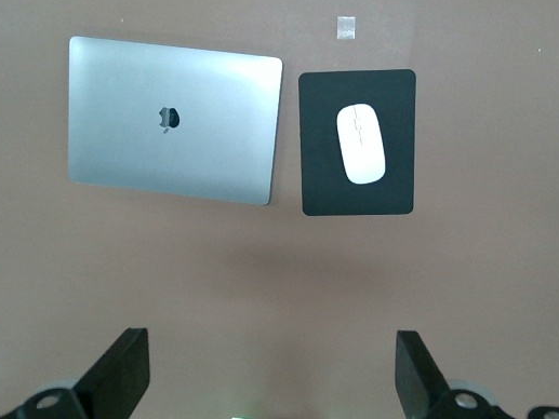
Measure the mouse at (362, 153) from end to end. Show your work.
Physical size ≈ 11.2 cm
Edges: (354, 105), (367, 183)
Size in pixels = √((367 - 354)² + (183 - 105)²) = 79 px
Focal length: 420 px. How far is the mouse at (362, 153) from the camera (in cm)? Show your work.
Depth = focal length · physical size / size in pixels = 420 · 11.2 / 79 = 59.5 cm
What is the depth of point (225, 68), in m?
0.581
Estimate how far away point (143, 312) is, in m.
0.669
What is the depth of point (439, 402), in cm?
10.5
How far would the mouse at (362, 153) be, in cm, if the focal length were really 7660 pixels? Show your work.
Depth = focal length · physical size / size in pixels = 7660 · 11.2 / 79 = 1086.0 cm
